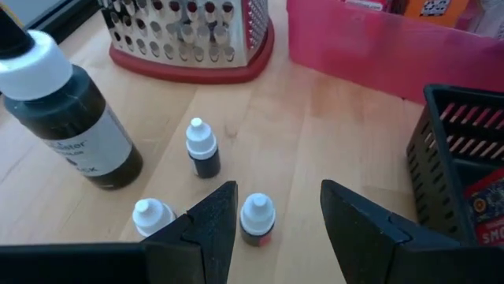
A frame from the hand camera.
In photo terms, if a rope tied to the larger dark bottle located at (55, 101) is pulled leftwards, does the larger dark bottle located at (55, 101) move toward the centre or away from the centre? -> Away from the centre
Which image half, left or right, should the arm drop a lid in so it is on the other side from the larger dark bottle located at (55, 101)? -> Right
